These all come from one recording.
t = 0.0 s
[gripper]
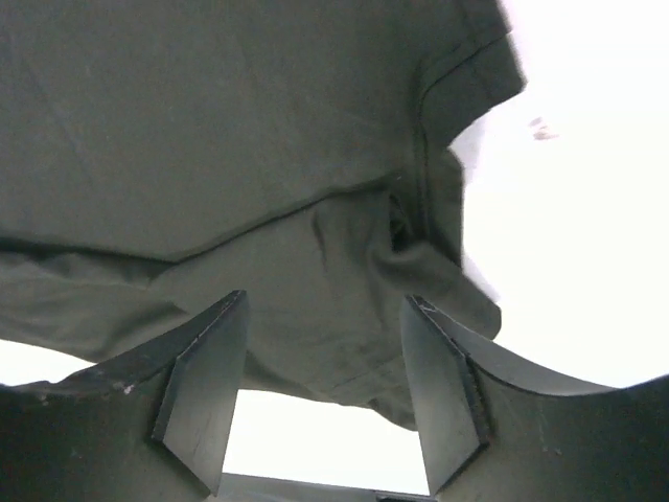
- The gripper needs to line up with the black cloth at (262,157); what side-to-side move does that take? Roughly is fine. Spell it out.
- three centimetres to the left
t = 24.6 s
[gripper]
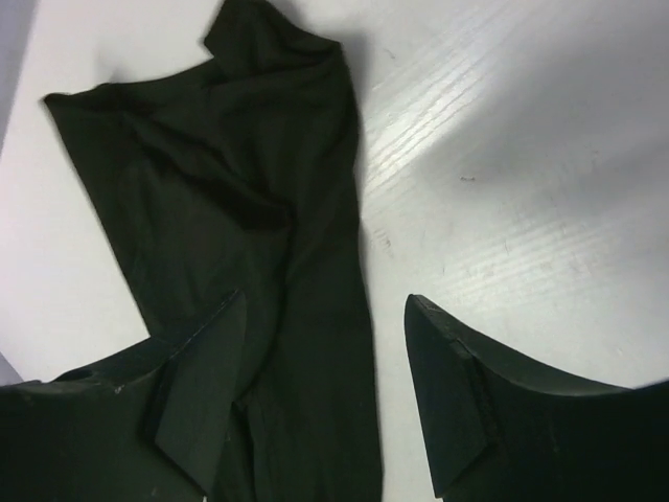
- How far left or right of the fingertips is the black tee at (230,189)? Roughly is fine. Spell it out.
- five centimetres to the left
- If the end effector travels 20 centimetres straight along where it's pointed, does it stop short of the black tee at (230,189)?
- no
